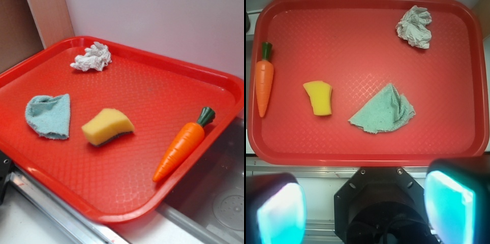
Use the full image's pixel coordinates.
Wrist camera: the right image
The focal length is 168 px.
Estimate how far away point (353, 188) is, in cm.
26.3
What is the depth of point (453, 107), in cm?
29.7
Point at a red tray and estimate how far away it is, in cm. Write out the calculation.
Position in the image: (370, 158)
Edge pixels: (250, 83), (486, 83)
Span in the image = 486 - 250 = 236 px
True span ≈ 41.6 cm
Distance from the camera = focal length · true span / span in the image = 168 · 41.6 / 236 = 29.6 cm
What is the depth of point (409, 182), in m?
0.27
